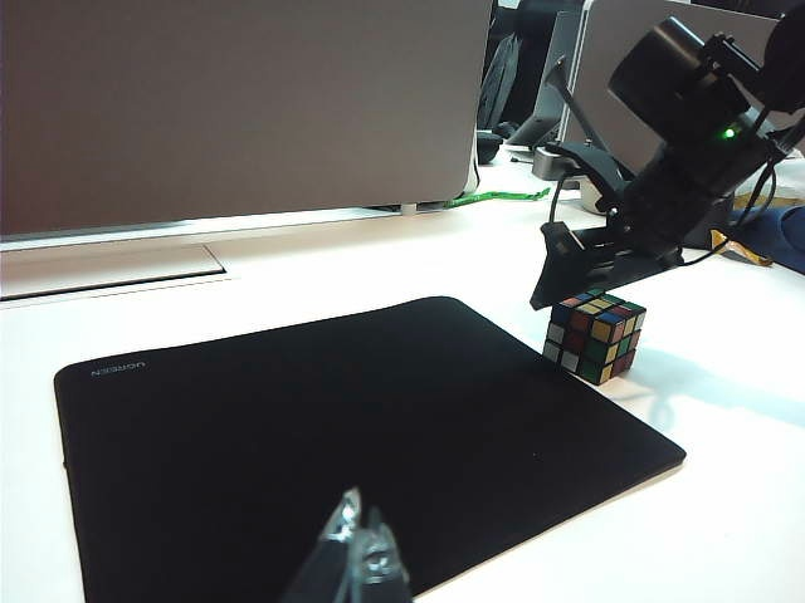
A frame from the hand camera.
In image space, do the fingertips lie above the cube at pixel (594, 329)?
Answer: No.
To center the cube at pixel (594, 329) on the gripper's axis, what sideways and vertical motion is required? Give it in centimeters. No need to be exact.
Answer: Right: 15 centimeters and down: 16 centimeters.
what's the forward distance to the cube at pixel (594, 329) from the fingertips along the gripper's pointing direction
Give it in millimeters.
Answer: 326 millimeters.
